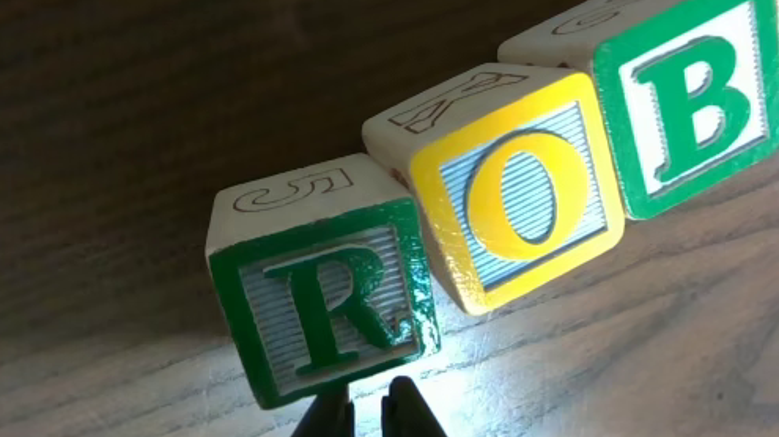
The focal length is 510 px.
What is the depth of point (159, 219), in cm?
9.4
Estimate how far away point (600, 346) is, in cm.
12.9
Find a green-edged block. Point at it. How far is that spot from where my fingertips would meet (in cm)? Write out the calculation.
Where the fingertips would meet: pixel (358, 406), depth ≈ 9.5 cm
Green-edged block: pixel (686, 69), depth ≈ 7.4 cm
Forward = object depth − fingertip depth = 7.4 − 9.5 = -2.1 cm
Right of the fingertips ≈ 4.8 cm
Down from the fingertips ≈ -5.7 cm
Straight-line distance = √(forward² + right² + down²) = √((-2.1)² + 4.8² + (-5.7)²) = 7.7 cm
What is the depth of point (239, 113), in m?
0.092
